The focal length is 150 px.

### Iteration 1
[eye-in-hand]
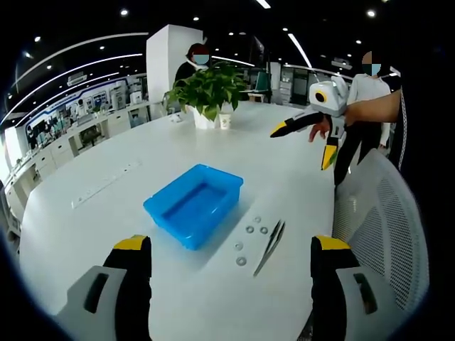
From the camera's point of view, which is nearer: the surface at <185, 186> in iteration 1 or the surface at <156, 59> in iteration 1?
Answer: the surface at <185, 186> in iteration 1
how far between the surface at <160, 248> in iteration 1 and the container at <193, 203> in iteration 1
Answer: 12.2 cm

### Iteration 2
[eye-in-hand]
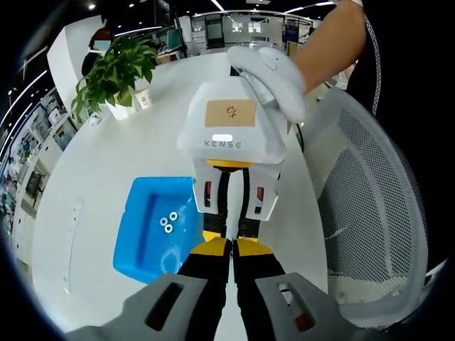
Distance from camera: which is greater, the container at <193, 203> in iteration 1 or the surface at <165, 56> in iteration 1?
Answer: the surface at <165, 56> in iteration 1
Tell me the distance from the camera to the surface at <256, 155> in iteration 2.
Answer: 7.5 cm
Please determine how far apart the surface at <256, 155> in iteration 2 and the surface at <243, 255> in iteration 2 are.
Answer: 5.9 cm
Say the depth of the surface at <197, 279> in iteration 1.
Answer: 17.7 cm
